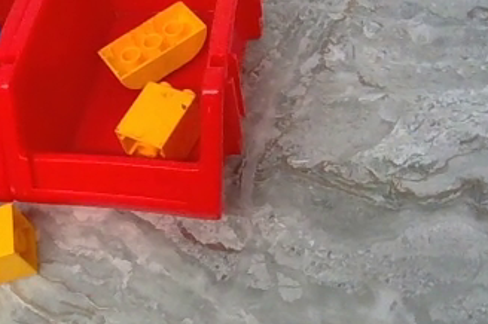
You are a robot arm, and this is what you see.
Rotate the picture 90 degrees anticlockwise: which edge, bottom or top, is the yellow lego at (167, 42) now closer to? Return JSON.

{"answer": "bottom"}

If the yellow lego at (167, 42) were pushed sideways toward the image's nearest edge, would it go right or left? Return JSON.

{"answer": "left"}

